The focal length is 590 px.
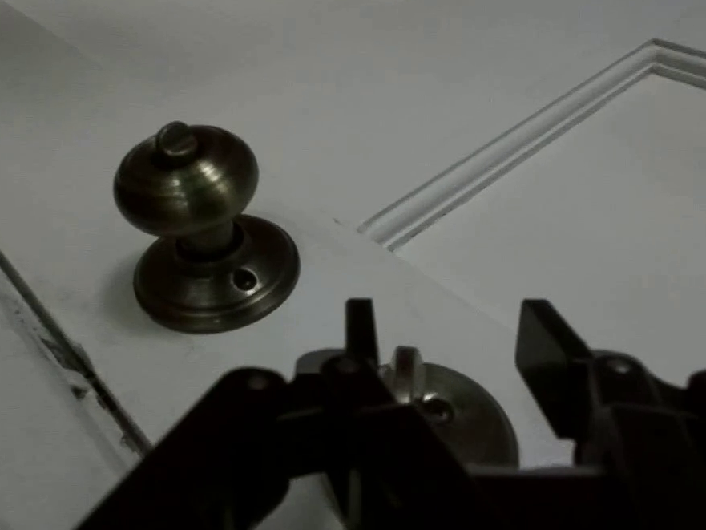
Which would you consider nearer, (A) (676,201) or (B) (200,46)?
(A) (676,201)

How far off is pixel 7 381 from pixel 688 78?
0.423m

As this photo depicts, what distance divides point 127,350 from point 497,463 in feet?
0.454

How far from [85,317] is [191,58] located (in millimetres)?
249

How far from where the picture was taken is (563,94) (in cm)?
35.7

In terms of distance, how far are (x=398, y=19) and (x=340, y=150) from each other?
0.186 metres

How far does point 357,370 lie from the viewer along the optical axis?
122mm

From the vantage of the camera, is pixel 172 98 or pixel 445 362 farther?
pixel 172 98

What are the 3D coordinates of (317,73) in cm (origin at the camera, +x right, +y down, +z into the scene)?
(-2.3, -12.7, 38.9)

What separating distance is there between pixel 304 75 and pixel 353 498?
0.329 m

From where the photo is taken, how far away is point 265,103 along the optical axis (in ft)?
1.182

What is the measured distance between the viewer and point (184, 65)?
1.338 feet

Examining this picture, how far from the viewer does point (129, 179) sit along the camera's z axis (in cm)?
20.2

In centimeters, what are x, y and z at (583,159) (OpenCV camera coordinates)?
(13.1, -6.0, 33.9)

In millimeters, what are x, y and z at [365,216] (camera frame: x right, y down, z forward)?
(6, -23, 277)

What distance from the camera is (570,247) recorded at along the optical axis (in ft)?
0.946

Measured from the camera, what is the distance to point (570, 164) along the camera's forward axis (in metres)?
0.336

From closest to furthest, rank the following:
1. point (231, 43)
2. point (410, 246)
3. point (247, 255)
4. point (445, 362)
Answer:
point (445, 362)
point (247, 255)
point (410, 246)
point (231, 43)

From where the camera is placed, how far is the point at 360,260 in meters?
0.253

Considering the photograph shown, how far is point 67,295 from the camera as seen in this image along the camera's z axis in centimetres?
24.2

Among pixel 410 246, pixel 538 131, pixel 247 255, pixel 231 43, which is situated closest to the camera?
pixel 247 255

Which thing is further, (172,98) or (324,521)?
(172,98)

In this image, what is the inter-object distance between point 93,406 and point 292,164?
160 millimetres
